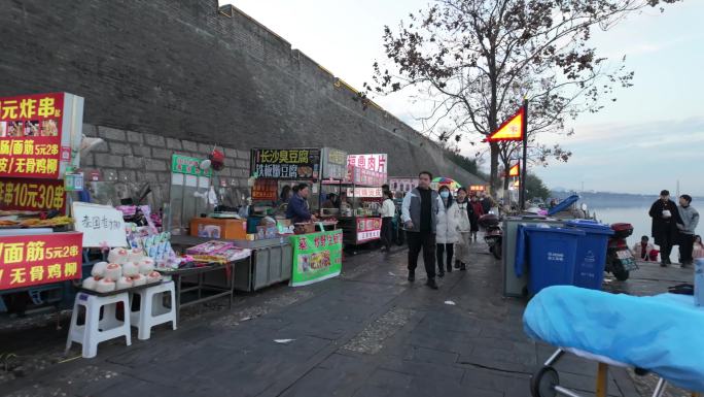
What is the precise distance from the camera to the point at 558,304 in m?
2.50

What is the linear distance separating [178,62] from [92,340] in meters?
9.61

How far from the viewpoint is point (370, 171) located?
13.1 m

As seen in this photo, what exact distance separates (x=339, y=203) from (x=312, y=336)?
8.00 meters

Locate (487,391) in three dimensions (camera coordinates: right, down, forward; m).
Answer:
(1.11, 1.58, 3.25)

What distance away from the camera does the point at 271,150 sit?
1065cm

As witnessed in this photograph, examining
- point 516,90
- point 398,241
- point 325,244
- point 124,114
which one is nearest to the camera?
point 325,244

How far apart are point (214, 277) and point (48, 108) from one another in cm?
306

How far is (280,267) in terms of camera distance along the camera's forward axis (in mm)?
6598

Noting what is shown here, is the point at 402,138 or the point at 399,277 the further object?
the point at 402,138

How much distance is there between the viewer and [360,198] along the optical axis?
15.7 metres

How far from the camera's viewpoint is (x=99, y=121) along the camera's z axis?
8734 millimetres

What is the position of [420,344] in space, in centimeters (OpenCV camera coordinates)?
(74, 157, 427)

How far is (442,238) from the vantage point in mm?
7637

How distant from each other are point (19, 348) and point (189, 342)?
1.62 m

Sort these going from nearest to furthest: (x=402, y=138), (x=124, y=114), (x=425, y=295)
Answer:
(x=425, y=295)
(x=124, y=114)
(x=402, y=138)

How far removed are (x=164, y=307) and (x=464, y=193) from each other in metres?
6.91

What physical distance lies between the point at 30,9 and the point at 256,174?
5709 mm

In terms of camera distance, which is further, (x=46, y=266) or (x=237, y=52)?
(x=237, y=52)

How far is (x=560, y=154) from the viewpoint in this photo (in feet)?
61.8

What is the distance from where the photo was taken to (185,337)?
4.34 metres

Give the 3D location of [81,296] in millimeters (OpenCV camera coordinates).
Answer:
(-2608, 944, 3834)

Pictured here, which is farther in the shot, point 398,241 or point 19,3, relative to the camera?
point 398,241
